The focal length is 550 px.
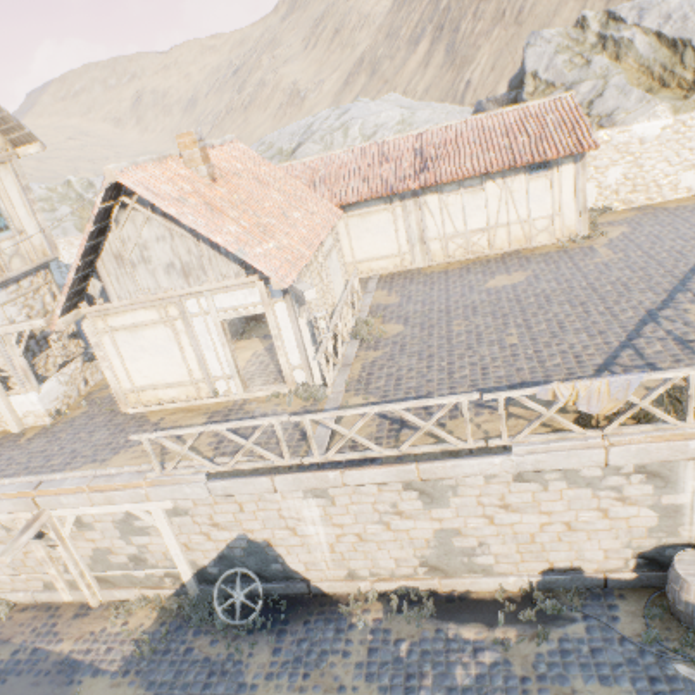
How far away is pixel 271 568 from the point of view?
1183 centimetres

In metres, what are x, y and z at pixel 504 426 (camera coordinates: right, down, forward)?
(2.73, 1.42, 9.70)

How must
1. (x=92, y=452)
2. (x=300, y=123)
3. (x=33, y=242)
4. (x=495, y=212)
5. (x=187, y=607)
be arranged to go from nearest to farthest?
1. (x=187, y=607)
2. (x=92, y=452)
3. (x=33, y=242)
4. (x=495, y=212)
5. (x=300, y=123)

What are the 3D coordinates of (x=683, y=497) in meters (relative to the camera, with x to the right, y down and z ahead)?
(5.83, 2.64, 9.66)

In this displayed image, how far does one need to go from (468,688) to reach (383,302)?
12.2m

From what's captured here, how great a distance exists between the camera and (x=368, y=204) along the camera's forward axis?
21043 millimetres

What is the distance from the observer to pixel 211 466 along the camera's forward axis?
11.0 metres

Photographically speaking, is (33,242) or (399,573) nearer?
(399,573)

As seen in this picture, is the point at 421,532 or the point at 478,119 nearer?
the point at 421,532

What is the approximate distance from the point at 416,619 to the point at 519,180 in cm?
1523

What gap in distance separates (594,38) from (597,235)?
544 inches

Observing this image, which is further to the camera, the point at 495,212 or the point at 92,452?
the point at 495,212

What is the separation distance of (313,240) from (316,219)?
189 centimetres

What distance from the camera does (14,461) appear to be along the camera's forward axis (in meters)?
13.8

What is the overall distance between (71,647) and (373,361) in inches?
392

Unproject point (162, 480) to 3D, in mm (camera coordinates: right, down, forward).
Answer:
(-3879, 2802, 11184)

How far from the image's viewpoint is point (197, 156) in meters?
13.8

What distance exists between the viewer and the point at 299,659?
1039 cm

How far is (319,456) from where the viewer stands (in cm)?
1061

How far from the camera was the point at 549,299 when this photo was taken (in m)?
16.0

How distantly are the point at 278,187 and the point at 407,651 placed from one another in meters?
13.0

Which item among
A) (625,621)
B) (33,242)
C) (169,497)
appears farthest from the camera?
(33,242)

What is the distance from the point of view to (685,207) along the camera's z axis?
21.1 metres
